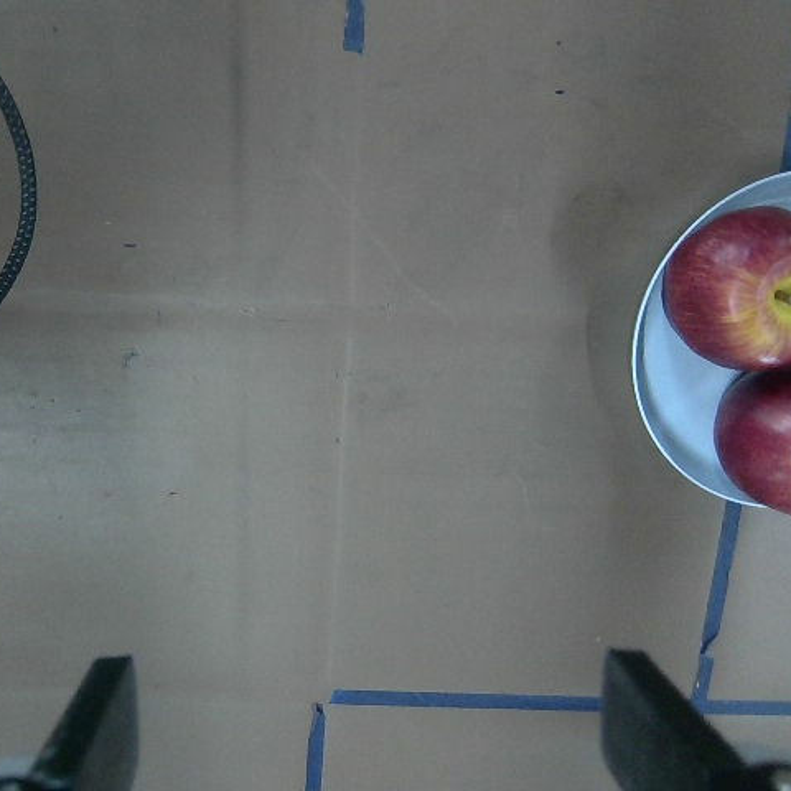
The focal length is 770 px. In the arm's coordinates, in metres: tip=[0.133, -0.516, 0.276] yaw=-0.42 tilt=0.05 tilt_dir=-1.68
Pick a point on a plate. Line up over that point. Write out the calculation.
Plate: at (679, 388)
Going straight down, the gripper lands at: (325, 425)
Error right in the image ≈ 0.198 m
Error up in the image ≈ 0.018 m
Image right, in the arm's axes = (cos(yaw), sin(yaw)) = (cos(-0.42), sin(-0.42)) = (0.913, -0.408)
Image up, in the arm's axes = (-sin(yaw), cos(yaw)) = (0.408, 0.913)
Move = error right · image right + error up · image up = 0.198 · (0.913, -0.408) + 0.018 · (0.408, 0.913) = (0.188, -0.064) m
Target = tip + move = (0.133, -0.516) + (0.188, -0.064) = (0.321, -0.580) m
Distance to move = √(0.188² + (-0.064)²) = 0.199 m
Lined up before the move (within 0.02 m)? 0.199 ≥ 0.02, so no
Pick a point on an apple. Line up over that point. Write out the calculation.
Apple: at (750, 279)
Going straight down, the gripper lands at: (325, 425)
Error right in the image ≈ 0.194 m
Error up in the image ≈ 0.078 m
Image right, in the arm's axes = (cos(yaw), sin(yaw)) = (cos(-0.42), sin(-0.42)) = (0.913, -0.408)
Image up, in the arm's axes = (-sin(yaw), cos(yaw)) = (0.408, 0.913)
Move = error right · image right + error up · image up = 0.194 · (0.913, -0.408) + 0.078 · (0.408, 0.913) = (0.209, -0.008) m
Target = tip + move = (0.133, -0.516) + (0.209, -0.008) = (0.342, -0.524) m
Distance to move = √(0.209² + (-0.008)²) = 0.209 m
Lined up before the move (within 0.02 m)? 0.209 ≥ 0.02, so no
